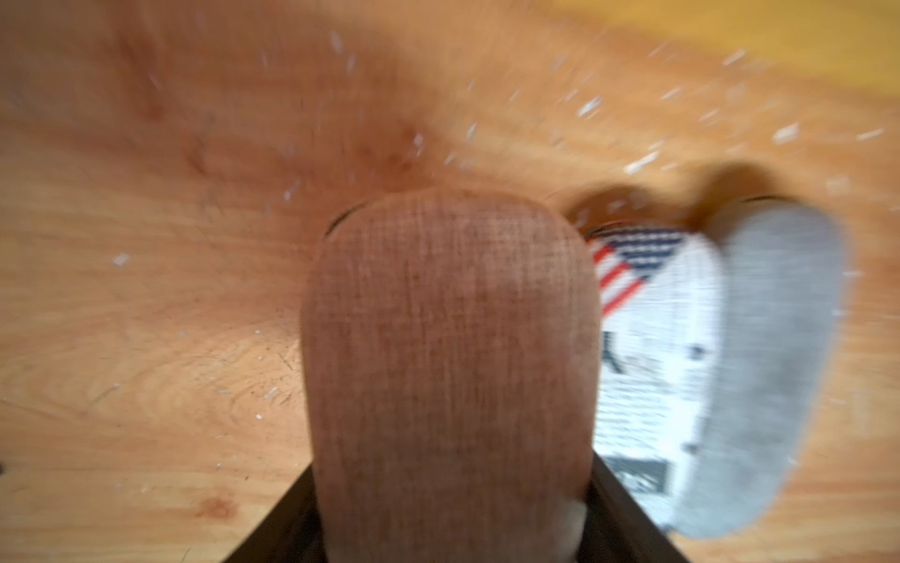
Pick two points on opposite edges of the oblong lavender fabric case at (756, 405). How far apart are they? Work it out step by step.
Real span ≈ 14.7 cm
Endpoints: (744, 525), (778, 199)
Span in pixels = √((778 − 744)² + (525 − 199)²) = 328 px
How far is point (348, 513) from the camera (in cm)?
6.1
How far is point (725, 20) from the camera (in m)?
0.134
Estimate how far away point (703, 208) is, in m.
0.153
